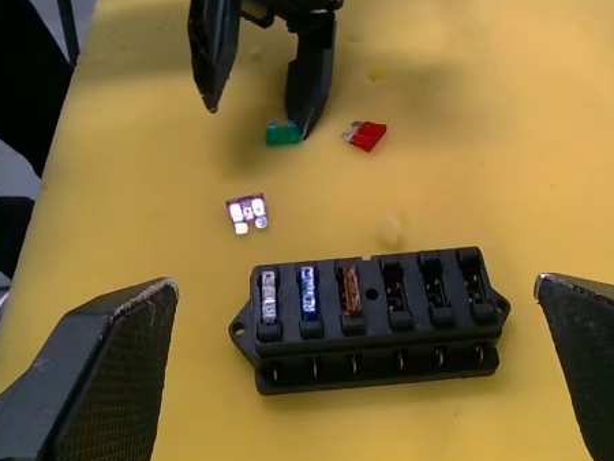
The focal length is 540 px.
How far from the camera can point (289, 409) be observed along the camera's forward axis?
0.204m

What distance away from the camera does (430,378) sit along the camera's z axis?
0.665 feet

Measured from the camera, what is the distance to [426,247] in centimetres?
24.5

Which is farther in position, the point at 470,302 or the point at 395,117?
the point at 395,117

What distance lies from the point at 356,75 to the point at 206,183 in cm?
11.3

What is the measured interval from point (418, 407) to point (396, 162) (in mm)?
125

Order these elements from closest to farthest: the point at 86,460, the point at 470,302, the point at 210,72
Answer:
1. the point at 86,460
2. the point at 470,302
3. the point at 210,72

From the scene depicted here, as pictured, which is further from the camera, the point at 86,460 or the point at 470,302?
the point at 470,302

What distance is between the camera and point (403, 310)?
0.626 ft

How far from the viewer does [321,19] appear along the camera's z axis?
0.291 meters

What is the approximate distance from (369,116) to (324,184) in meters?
0.054

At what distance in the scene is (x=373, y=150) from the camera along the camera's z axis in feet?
0.918

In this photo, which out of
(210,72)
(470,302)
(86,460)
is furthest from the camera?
(210,72)

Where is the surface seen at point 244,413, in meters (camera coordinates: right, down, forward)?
(-0.024, 0.071, 0.204)

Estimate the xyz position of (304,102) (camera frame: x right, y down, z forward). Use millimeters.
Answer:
(-1, -68, 287)

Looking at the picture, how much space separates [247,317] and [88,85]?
19.2 cm

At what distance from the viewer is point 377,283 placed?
201mm

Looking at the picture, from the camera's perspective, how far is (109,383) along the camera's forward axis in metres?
0.070

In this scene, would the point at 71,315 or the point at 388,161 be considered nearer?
the point at 71,315

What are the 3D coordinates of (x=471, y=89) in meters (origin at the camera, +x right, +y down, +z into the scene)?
(0.094, -0.081, 0.305)

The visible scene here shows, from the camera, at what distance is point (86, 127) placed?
0.973 feet

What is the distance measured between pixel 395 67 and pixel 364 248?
12.9 centimetres

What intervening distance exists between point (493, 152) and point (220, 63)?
145 mm
